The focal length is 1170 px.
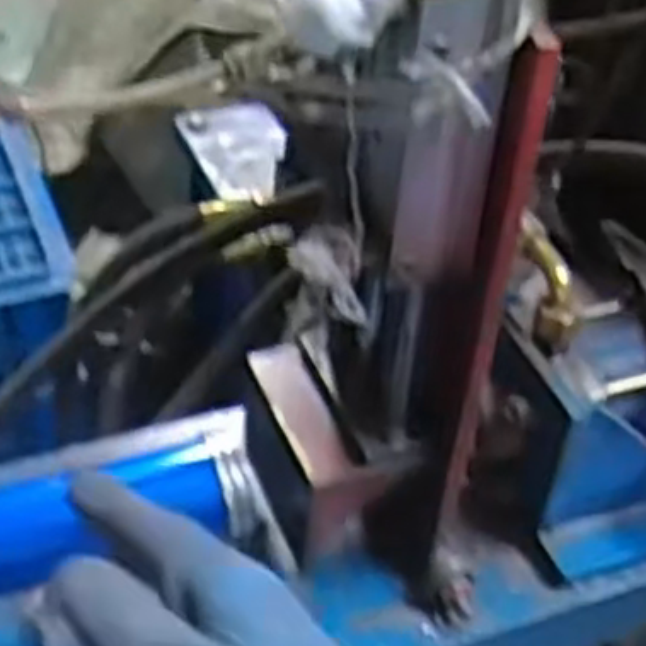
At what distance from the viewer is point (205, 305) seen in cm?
107.0

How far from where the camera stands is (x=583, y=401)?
580 millimetres

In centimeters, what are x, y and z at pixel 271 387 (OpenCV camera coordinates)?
(-2.6, 3.3, 59.4)

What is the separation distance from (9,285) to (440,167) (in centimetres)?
57.4

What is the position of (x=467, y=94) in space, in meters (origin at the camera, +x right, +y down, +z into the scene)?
(0.052, -0.082, 0.422)

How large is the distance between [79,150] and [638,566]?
0.95m

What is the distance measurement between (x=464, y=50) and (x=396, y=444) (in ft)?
0.69

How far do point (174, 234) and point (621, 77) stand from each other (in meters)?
0.33

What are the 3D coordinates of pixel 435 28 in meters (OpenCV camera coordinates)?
(0.039, -0.103, 0.411)

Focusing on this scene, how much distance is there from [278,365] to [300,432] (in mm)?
45

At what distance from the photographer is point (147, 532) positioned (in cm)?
41.9

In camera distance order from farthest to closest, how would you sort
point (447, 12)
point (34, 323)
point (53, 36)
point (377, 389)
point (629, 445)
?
point (53, 36), point (34, 323), point (629, 445), point (377, 389), point (447, 12)

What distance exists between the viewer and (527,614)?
2.000 feet

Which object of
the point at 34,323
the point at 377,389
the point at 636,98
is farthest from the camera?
the point at 34,323

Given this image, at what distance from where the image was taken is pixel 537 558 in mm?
631

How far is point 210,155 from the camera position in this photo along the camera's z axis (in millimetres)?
978

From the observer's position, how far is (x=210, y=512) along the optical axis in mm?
575

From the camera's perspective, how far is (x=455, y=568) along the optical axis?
603 millimetres

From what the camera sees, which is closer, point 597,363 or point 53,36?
point 597,363

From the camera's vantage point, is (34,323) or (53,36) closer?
(34,323)

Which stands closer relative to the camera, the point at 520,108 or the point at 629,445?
the point at 520,108

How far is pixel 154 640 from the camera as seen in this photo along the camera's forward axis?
377 millimetres

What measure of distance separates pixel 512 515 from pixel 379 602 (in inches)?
3.39
